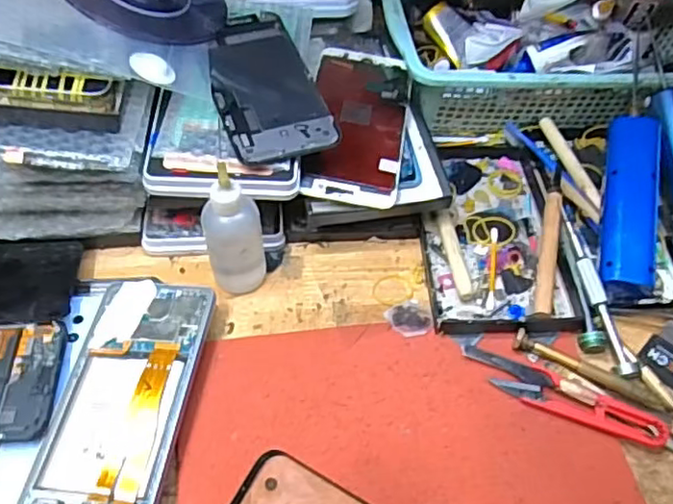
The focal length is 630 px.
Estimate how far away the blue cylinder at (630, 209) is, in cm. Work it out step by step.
Endpoints: (633, 115), (625, 302)
Physical size ≈ 13.2 cm
Size in the image = √((633 − 625)² + (302 − 115)²) = 187 px
Distance from the camera = focal length × physical size / size in the image = 630 × 13.2 / 187 = 44.5 cm
